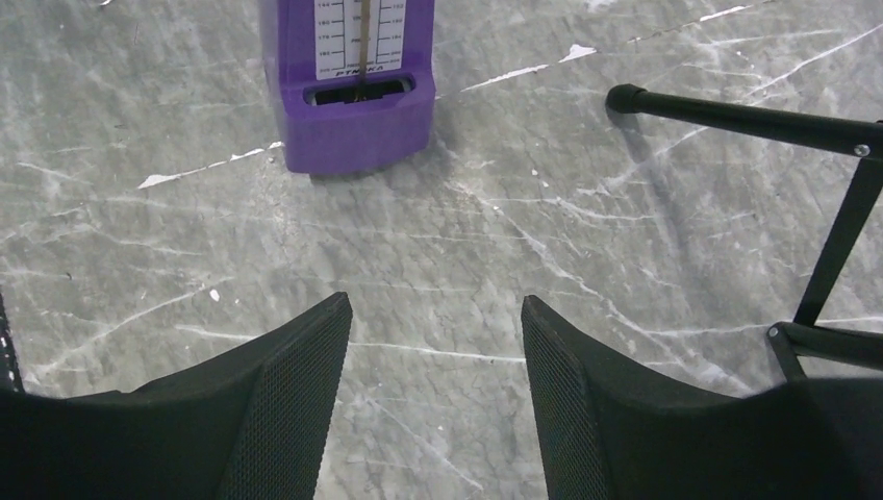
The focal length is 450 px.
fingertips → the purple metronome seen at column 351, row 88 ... 140 mm
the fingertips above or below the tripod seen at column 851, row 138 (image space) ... below
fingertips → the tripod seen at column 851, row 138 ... 172 mm
